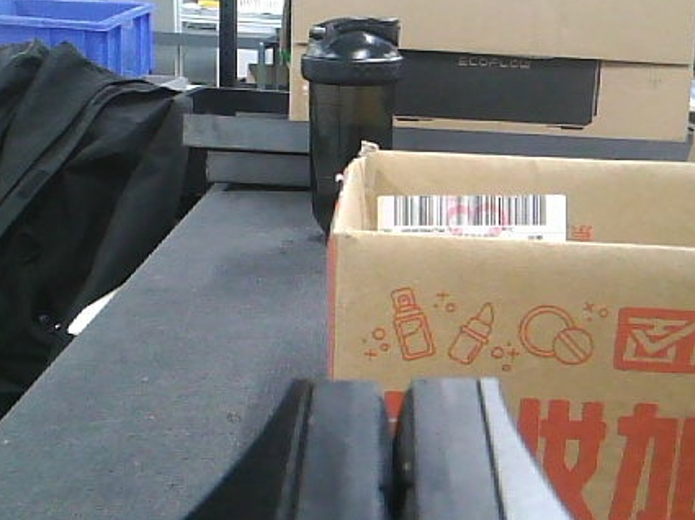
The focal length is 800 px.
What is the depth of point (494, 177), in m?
0.399
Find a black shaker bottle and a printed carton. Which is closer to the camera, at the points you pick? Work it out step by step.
Black shaker bottle: at (352, 116), depth ≈ 72.2 cm
Printed carton: at (610, 388), depth ≈ 26.5 cm
Compare the depths: 26.5 < 72.2
Closer to the camera: printed carton
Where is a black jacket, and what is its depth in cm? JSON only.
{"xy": [5, 206], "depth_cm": 104.5}
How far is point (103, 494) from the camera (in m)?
0.382
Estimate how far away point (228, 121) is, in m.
0.918
